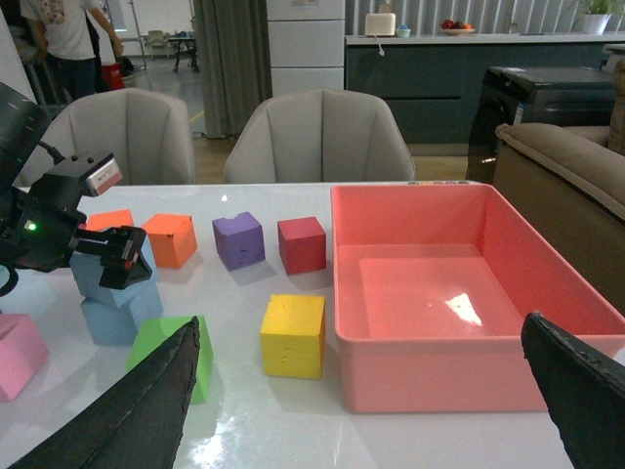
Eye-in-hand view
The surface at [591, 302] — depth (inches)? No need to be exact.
Roughly 14 in from the viewpoint.
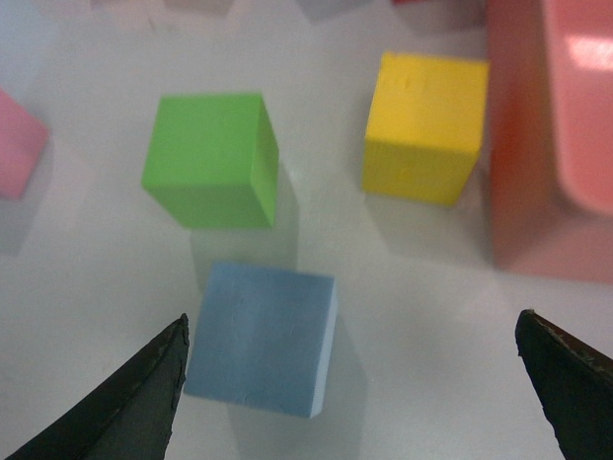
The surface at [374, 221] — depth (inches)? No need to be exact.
Roughly 10 in from the viewpoint.
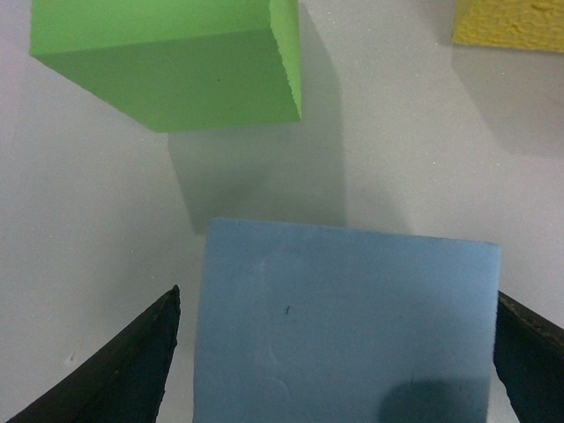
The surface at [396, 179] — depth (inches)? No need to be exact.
Roughly 5 in from the viewpoint.
